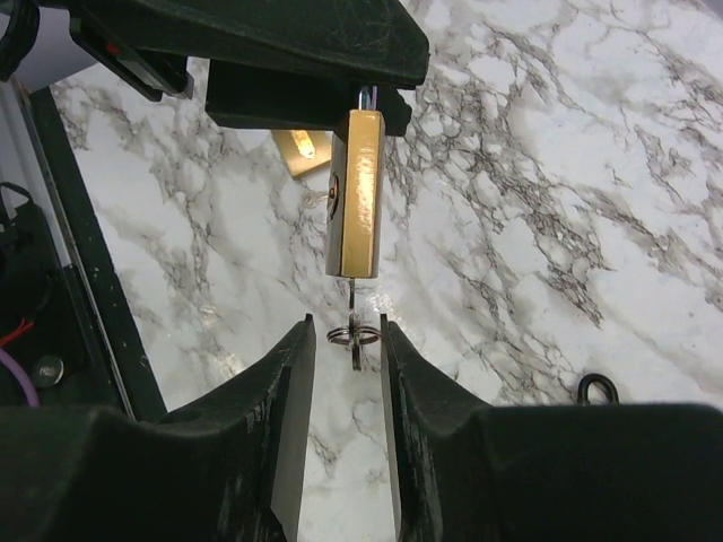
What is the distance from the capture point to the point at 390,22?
115mm

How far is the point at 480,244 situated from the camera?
0.425 m

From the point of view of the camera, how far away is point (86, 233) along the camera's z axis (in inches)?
18.30

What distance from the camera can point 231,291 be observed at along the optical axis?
0.429 metres

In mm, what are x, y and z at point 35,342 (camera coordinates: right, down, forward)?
(-315, 66, 420)

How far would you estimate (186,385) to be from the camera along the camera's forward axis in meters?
0.403

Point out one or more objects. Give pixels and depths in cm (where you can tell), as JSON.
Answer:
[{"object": "key", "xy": [355, 322]}, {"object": "padlock", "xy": [359, 198], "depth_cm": 12.0}]

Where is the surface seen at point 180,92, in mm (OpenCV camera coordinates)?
(-64, -63, 152)

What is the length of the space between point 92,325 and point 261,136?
0.259m

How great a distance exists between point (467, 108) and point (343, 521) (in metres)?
0.415

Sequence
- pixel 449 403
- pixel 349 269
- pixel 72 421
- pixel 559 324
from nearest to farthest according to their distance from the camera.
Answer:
pixel 72 421, pixel 449 403, pixel 349 269, pixel 559 324

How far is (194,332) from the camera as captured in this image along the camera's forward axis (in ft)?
1.373

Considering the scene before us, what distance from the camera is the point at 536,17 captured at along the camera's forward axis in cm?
50.6

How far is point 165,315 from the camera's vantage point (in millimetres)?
426

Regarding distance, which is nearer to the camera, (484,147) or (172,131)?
(484,147)

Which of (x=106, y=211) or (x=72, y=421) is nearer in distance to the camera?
(x=72, y=421)

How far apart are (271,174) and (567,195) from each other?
0.300m

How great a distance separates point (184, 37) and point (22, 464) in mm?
105
